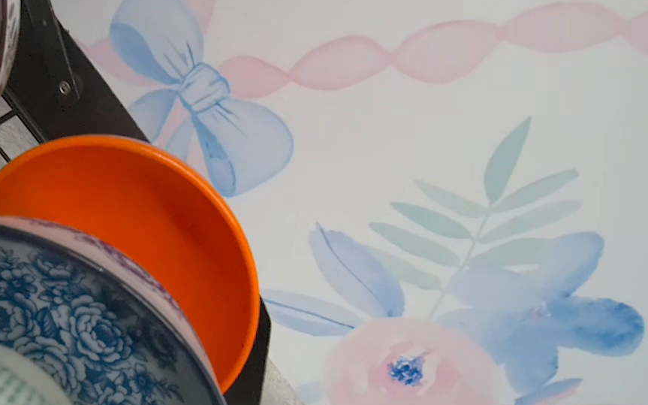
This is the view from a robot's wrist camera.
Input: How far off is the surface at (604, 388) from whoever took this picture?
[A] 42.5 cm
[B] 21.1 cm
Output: A
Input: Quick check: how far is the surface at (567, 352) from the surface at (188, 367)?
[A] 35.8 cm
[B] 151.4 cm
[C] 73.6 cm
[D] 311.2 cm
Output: A
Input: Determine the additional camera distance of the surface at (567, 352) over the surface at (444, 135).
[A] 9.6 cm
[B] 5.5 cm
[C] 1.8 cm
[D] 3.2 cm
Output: B
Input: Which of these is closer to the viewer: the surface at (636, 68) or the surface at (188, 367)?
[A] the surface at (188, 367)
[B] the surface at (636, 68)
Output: A
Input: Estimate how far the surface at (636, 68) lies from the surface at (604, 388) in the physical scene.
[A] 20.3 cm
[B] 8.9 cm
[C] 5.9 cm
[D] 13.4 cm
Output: A
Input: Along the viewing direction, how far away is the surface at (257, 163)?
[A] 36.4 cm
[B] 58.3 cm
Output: A
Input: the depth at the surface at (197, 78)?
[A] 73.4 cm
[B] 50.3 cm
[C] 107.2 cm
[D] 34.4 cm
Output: D
